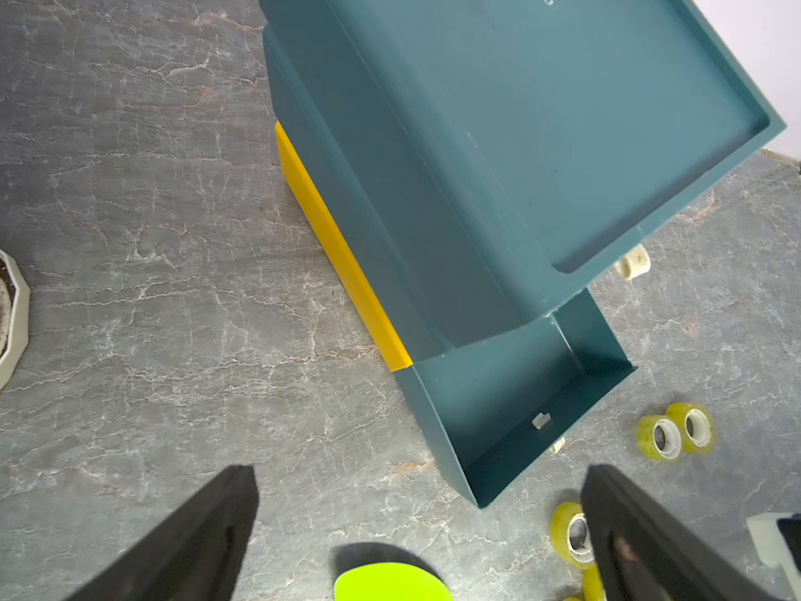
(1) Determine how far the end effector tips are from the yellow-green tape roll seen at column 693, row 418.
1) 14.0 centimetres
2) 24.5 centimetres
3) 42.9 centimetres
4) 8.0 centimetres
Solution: 3
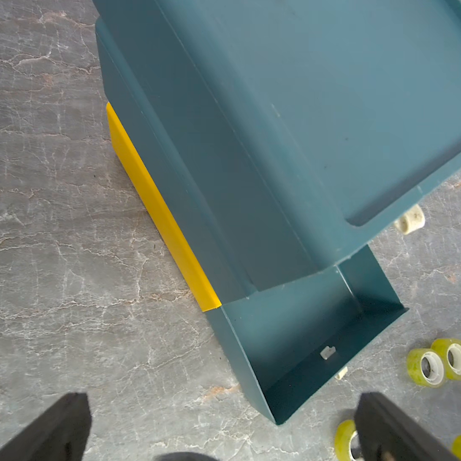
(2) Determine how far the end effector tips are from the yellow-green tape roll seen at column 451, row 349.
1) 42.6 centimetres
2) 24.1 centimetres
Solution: 1
